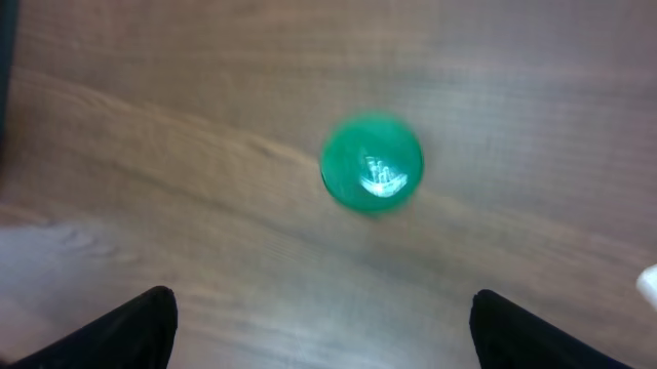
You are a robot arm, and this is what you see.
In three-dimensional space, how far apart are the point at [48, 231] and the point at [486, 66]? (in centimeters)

50.1 cm.

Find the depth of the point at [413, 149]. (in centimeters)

20.5 cm.

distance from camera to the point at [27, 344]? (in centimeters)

41.0 cm.

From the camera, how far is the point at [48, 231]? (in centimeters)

39.4 cm.

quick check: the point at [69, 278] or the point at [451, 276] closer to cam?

The point at [451, 276].

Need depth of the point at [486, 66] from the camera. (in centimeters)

26.7 cm.

